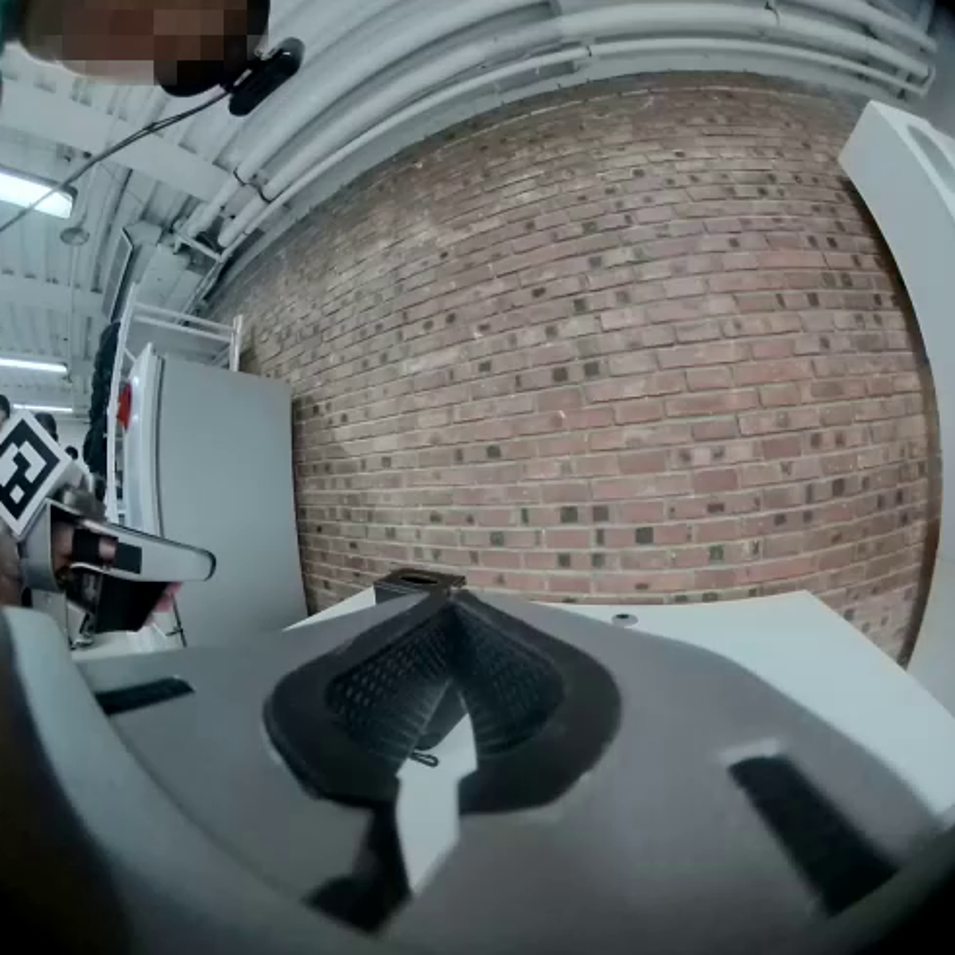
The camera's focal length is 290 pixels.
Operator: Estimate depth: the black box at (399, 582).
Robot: The black box at (399, 582) sits about 689 millimeters away.
